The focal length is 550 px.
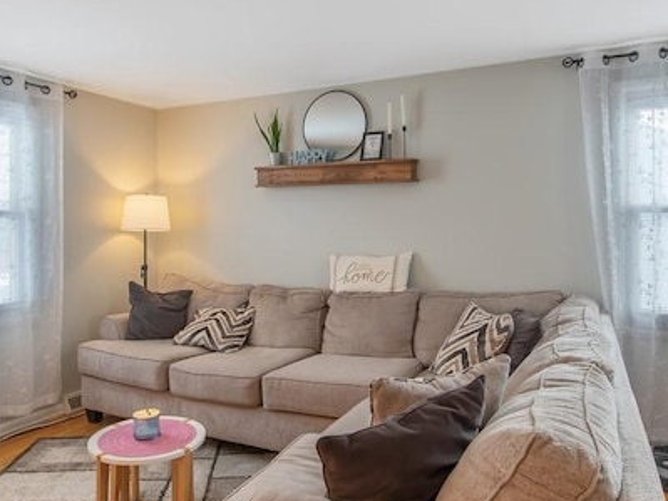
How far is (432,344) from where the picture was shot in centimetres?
321

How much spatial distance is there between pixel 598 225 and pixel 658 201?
0.32m

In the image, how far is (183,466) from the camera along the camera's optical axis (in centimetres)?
212

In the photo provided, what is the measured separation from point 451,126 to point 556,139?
0.63 m

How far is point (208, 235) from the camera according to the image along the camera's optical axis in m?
4.35

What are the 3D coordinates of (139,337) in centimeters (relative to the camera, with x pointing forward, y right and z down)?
(366, -130, 58)

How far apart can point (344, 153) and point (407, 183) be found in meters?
0.50

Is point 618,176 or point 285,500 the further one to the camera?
point 618,176

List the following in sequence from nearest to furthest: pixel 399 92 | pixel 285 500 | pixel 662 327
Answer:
pixel 285 500 < pixel 662 327 < pixel 399 92

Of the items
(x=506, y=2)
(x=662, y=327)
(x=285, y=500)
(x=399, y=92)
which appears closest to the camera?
(x=285, y=500)

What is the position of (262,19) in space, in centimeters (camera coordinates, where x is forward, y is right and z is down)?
(262, -35, -111)

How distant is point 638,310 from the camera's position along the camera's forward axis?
10.4ft

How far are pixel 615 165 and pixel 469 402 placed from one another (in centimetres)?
232

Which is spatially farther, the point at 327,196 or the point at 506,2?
the point at 327,196

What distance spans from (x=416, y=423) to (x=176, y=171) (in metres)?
3.64

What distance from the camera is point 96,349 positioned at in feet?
11.3

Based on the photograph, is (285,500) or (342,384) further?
(342,384)

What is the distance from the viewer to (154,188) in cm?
456

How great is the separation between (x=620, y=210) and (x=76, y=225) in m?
3.49

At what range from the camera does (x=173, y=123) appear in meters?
4.49

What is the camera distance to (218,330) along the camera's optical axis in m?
3.55

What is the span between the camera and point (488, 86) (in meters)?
3.47

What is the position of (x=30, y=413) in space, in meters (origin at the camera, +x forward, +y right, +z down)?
(3.47, -1.94, 1.04)
